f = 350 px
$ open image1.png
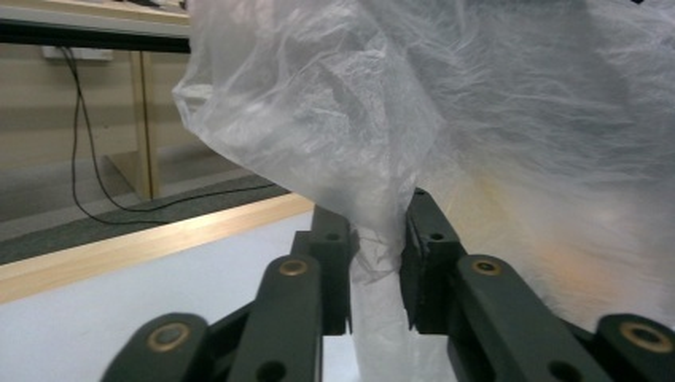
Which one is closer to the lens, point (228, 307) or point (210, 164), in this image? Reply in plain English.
Point (228, 307).
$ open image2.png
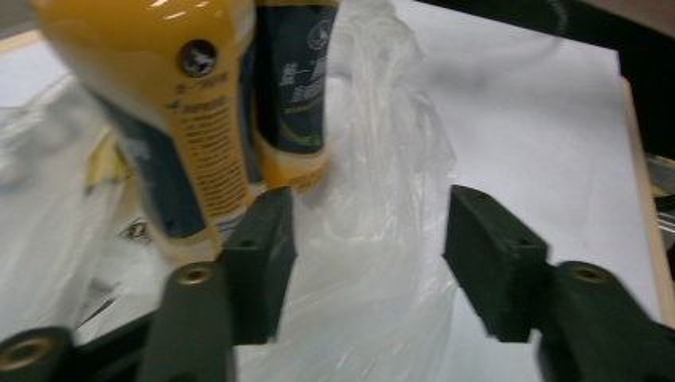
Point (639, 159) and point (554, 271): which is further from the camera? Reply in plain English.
Point (639, 159) is further.
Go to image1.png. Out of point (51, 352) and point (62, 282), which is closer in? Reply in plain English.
Point (51, 352) is closest.
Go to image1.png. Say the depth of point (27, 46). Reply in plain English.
It's 95.6cm away.
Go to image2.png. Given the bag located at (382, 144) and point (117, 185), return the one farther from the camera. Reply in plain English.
The bag located at (382, 144) is more distant.
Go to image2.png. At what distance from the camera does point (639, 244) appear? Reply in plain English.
Maybe 21.5cm.
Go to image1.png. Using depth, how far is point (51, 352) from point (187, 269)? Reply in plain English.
~11.1cm
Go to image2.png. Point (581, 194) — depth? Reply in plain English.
23.9cm.
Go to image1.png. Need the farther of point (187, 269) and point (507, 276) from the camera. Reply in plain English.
I think point (187, 269).
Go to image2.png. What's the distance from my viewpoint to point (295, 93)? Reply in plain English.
About 16.4cm.
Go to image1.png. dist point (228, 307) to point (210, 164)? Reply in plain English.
It comes to 163.5cm.
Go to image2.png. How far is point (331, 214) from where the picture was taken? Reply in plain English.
It's 20.9cm away.
